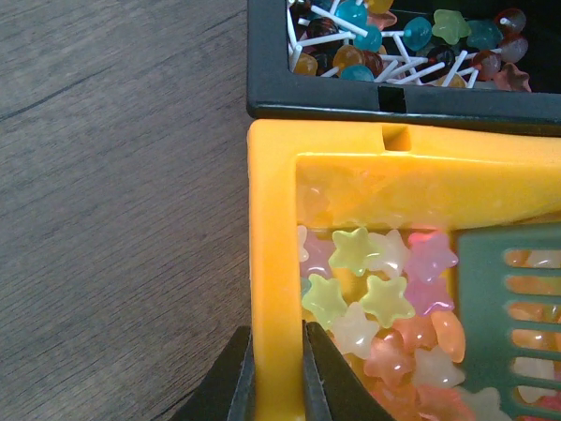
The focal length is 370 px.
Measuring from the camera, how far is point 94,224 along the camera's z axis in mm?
147

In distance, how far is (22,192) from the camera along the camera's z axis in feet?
0.476

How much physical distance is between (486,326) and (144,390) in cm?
13.4

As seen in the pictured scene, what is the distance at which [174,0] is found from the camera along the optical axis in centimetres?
17.9

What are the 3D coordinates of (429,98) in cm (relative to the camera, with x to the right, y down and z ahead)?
(3.7, -2.7, 9.0)

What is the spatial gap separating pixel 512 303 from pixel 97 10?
221mm

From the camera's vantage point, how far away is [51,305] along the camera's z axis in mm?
137

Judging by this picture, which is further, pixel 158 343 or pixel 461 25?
pixel 461 25

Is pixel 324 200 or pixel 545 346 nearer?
pixel 324 200

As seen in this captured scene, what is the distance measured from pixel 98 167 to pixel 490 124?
14.3 cm

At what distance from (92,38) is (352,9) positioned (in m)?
0.121

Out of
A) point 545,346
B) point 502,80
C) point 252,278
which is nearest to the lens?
point 252,278

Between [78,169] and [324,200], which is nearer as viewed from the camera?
[324,200]

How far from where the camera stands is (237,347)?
7.6cm

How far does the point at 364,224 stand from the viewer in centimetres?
14.2

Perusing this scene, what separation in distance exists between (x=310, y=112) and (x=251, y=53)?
2.0 cm

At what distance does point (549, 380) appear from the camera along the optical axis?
13.3 cm

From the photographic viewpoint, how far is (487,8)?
19.2 centimetres

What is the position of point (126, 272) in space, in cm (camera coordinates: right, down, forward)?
(-6.1, 2.4, 14.4)

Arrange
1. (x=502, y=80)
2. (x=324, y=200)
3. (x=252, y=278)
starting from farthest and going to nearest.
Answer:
(x=502, y=80) → (x=324, y=200) → (x=252, y=278)

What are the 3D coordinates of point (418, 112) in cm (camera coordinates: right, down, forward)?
(3.3, -2.4, 8.8)

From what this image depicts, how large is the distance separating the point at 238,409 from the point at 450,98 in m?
0.084

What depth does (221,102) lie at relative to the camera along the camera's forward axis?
16.9 centimetres
